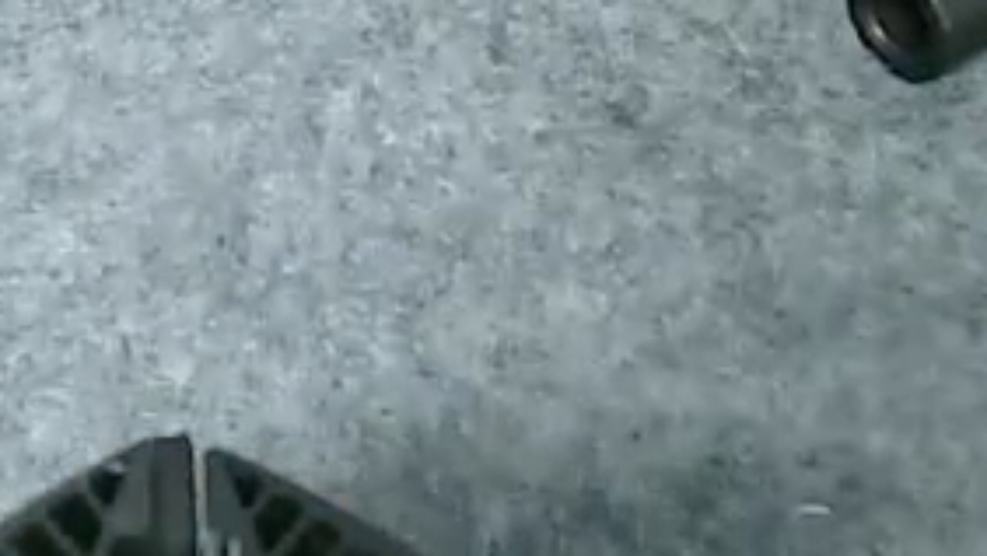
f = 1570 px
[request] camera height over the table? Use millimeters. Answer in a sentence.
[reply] The camera is at 178 mm.
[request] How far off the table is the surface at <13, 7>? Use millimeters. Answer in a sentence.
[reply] Its height is 0 mm.
